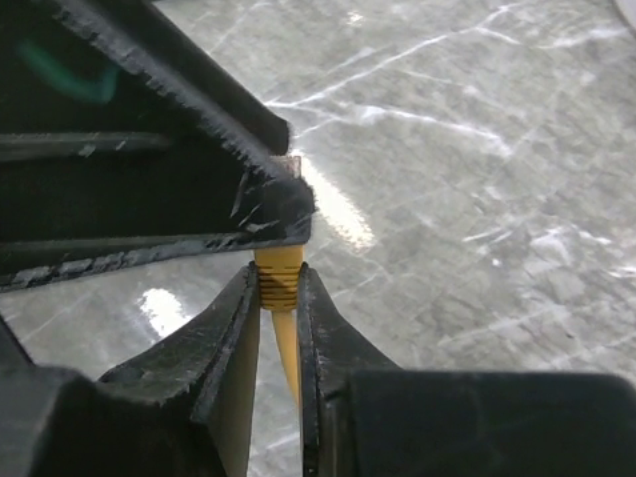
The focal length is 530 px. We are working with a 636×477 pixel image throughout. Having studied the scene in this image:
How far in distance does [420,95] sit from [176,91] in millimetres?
270

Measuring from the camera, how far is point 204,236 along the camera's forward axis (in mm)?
108

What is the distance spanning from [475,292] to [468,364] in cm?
4.2

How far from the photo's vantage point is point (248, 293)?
0.396 ft

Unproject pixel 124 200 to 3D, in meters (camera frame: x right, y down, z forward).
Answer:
(-0.038, -0.007, 0.101)

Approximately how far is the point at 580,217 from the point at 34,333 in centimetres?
34.4

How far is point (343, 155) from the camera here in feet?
1.095

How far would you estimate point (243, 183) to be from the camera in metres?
0.105

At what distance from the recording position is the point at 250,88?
343 mm

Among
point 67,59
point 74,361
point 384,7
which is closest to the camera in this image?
point 67,59

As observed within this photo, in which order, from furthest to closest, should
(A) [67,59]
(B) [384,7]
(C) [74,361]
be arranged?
(B) [384,7]
(C) [74,361]
(A) [67,59]

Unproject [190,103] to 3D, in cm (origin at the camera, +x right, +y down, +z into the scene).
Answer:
(-2.4, -2.5, 9.6)

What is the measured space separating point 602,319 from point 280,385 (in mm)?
191

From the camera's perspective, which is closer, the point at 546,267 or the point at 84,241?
the point at 84,241

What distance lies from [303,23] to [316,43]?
0.059 feet

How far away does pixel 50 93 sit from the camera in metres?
0.090

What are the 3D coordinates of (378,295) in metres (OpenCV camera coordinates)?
(0.036, 0.034, 0.318)

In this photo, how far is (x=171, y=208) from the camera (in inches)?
4.09

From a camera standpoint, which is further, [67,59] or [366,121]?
[366,121]

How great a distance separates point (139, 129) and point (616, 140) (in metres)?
0.324

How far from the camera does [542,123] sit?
333mm

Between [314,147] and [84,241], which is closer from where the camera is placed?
[84,241]

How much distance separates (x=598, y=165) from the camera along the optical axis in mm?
328
